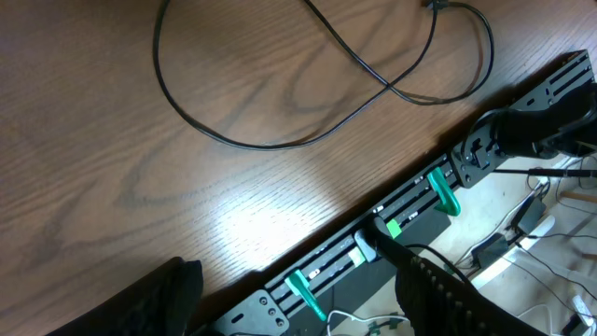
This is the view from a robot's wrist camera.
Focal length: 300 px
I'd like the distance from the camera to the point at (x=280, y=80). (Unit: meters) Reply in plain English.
Looking through the camera, the point at (x=280, y=80) is about 0.358 meters away.
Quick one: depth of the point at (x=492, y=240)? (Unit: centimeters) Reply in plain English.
The range from the camera to the point at (x=492, y=240) is 153.5 centimeters.
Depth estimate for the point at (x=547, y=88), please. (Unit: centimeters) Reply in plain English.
Measured from the camera, the point at (x=547, y=88) is 45.0 centimeters away.
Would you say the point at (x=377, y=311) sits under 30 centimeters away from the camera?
nope
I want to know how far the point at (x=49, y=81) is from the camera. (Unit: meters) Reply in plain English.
The camera sees the point at (x=49, y=81) at a depth of 0.292 meters.
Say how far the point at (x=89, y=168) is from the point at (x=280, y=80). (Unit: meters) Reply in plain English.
Between the point at (x=89, y=168) and the point at (x=280, y=80), the distance is 0.226 meters.
